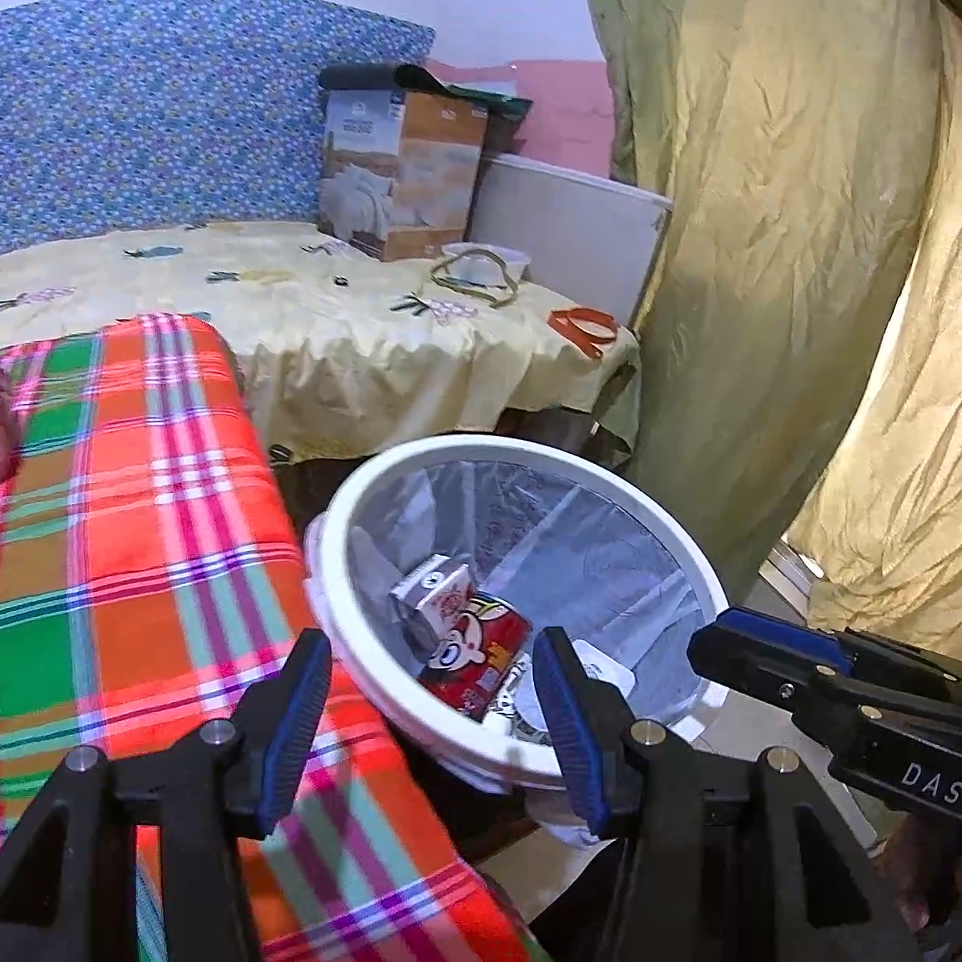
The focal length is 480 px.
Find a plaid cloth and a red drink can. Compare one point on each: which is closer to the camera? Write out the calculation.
Plaid cloth: at (138, 588), depth ≈ 18.4 cm
Red drink can: at (469, 661), depth ≈ 30.6 cm
Compare the depths: 18.4 < 30.6
Closer: plaid cloth
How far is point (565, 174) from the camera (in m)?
0.993
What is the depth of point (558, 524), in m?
0.360
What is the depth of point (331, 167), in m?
1.148
